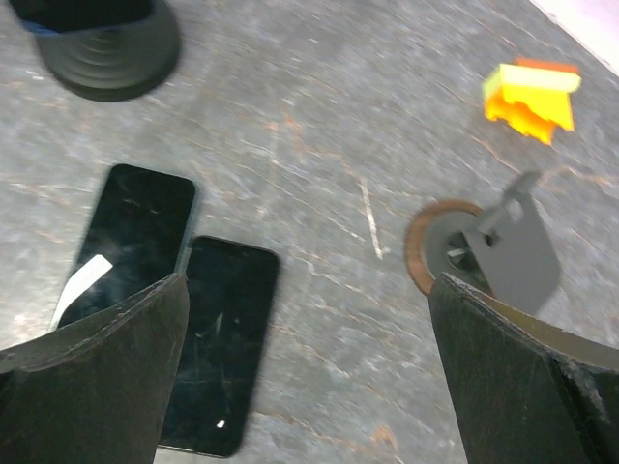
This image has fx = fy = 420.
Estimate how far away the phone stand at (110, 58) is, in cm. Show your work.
True span: about 10.3 cm
Edge pixels: (53, 76), (180, 38)
Span in the image = sqrt((180 - 53)^2 + (76 - 38)^2) = 133 px
Depth = focal length * true span / span in the image = 420 * 10.3 / 133 = 32.5 cm
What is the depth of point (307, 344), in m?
0.314
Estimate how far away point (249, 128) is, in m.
0.348
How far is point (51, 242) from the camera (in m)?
0.299
